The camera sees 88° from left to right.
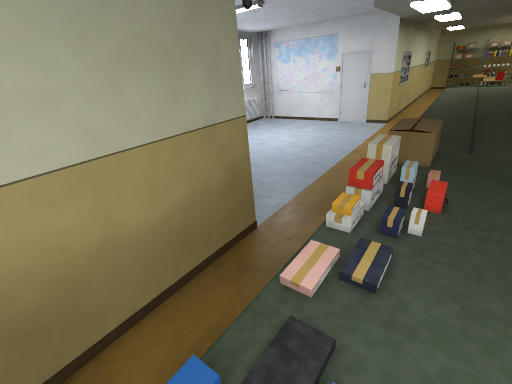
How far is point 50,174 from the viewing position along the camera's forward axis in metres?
1.419

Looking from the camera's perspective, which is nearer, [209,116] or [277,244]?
[209,116]

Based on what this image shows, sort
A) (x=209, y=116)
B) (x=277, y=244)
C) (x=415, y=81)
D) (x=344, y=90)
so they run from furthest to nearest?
1. (x=415, y=81)
2. (x=344, y=90)
3. (x=277, y=244)
4. (x=209, y=116)

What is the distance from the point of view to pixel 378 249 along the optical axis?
45.09 inches

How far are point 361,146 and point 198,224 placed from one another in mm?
4446

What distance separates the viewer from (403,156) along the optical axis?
2106mm

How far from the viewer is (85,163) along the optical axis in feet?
5.063

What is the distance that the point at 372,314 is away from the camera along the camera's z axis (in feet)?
2.987

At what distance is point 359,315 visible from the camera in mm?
911

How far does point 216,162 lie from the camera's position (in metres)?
2.388

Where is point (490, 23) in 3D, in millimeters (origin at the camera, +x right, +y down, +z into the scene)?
(9322, -6698, 10523)

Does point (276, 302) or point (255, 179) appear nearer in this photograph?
point (276, 302)

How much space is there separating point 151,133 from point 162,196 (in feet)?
1.549

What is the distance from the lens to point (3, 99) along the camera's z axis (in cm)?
122.0

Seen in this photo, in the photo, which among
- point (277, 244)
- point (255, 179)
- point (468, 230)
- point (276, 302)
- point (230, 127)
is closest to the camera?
point (276, 302)

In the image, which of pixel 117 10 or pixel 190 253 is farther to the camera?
pixel 190 253

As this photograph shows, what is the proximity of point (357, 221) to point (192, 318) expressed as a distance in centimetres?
145.1

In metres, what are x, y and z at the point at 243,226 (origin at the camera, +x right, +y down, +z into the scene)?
(-0.138, 0.380, 2.912)

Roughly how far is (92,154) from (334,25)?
25.293ft

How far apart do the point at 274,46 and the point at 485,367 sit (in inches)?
363.79

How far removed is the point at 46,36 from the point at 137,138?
66.1 cm

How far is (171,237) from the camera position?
215.1 centimetres

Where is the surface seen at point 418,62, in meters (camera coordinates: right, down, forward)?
(5.688, -4.533, 9.266)
